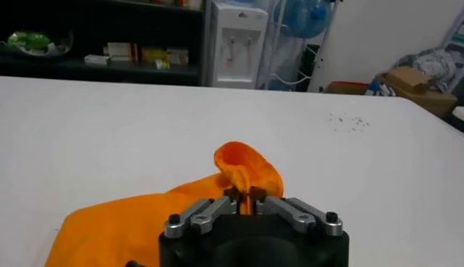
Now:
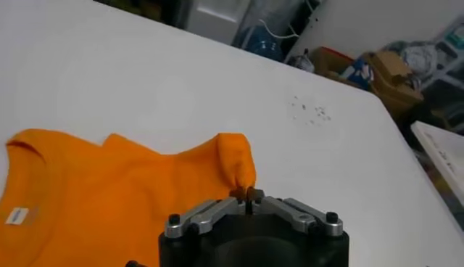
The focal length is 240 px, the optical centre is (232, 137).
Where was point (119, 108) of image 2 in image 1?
[194, 149]
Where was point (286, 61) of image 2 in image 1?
hidden
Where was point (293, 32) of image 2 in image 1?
[304, 75]
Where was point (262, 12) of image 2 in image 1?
[272, 69]
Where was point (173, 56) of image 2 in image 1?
[220, 107]
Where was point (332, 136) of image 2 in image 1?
[377, 137]
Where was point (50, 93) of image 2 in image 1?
[143, 148]
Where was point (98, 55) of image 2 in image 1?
[167, 117]
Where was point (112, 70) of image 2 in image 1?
[180, 125]
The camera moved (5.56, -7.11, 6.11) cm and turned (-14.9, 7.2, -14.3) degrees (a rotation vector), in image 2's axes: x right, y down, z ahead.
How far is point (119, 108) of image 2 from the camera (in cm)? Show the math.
In image 1: (194, 149)
Lens distortion: small
Corrected for the turn = (194, 149) rotated by (14.9, -7.2, 14.3) degrees = (167, 71)
Shift in x = 167 − 119 = 48 px
Pixels from centre = 167 − 232 = -65 px
Depth = (focal length × move right − pixels from centre × move ahead) / shift = (240 × 5.56 − (-65) × 6.11) / 48 = (1334.4 − (-397.15)) / 48 = 1731.55 / 48 = 36.1 cm
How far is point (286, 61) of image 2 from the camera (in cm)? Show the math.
In image 1: hidden, so can't triangulate
Depth by eye ≈ 168.7 cm
